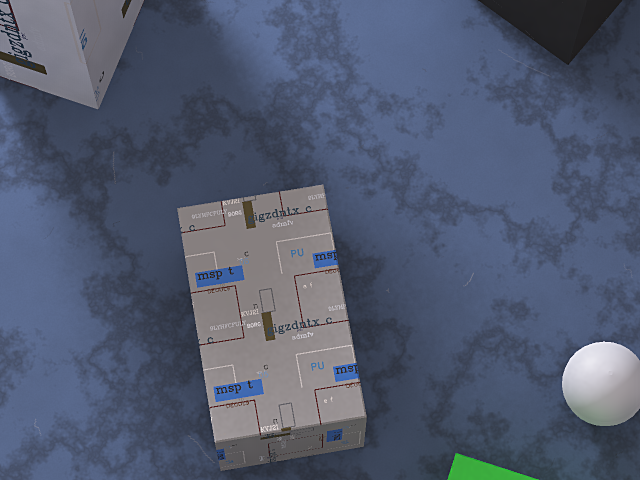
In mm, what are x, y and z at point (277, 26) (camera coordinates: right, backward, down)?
(-23, -1107, -118)

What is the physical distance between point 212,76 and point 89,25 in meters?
0.104

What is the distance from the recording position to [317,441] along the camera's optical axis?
1.001 m

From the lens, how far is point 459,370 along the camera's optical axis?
3.425ft

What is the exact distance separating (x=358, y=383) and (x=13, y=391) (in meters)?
0.189

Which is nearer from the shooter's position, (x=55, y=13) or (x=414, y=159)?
(x=55, y=13)

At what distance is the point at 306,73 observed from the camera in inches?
43.22

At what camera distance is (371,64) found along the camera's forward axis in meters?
1.100

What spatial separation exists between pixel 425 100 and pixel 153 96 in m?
0.148

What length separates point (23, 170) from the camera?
1079 mm

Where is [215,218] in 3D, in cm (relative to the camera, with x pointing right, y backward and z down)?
(-5.2, -100.2, -1.1)

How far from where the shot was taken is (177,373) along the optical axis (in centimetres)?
104.3

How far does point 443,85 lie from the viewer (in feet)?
3.595

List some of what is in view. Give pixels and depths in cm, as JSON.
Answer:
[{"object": "box", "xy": [272, 327], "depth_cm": 98.4}]

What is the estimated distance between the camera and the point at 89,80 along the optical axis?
1053mm

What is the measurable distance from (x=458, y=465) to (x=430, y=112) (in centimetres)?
20.4
